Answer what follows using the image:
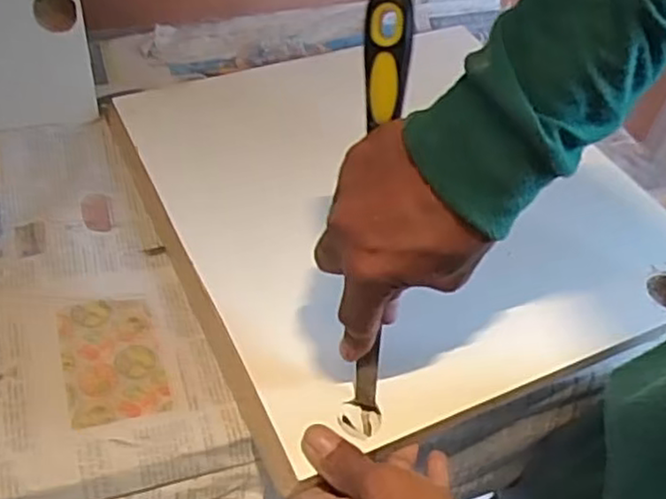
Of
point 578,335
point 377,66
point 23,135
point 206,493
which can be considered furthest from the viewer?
point 23,135

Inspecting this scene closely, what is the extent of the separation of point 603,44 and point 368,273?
15.2 centimetres

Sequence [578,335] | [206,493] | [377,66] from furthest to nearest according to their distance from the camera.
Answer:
[578,335] → [206,493] → [377,66]

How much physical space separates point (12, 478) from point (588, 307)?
40.8cm

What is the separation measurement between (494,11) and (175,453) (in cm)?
62.0

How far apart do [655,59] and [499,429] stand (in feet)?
1.045

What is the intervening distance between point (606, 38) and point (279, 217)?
298mm

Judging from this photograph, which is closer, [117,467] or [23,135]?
[117,467]

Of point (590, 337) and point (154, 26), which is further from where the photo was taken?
point (154, 26)

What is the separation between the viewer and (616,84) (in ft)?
1.063

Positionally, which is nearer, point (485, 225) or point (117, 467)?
point (485, 225)

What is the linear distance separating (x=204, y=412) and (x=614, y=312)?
1.002ft

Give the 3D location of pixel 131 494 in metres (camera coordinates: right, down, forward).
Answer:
(-0.127, 0.155, 0.435)

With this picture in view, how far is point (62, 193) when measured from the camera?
1.875ft

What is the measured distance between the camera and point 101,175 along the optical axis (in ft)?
1.953

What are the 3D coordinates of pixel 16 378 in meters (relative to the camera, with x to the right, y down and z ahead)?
(-0.211, 0.086, 0.456)

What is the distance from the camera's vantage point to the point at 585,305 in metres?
0.525

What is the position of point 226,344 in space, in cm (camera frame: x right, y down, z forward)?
(-7.3, 6.6, 47.8)

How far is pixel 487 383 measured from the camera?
0.472m

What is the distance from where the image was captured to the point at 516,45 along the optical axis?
331mm

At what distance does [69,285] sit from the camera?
504 millimetres

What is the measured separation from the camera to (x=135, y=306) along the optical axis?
504 millimetres

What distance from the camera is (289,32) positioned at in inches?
29.81
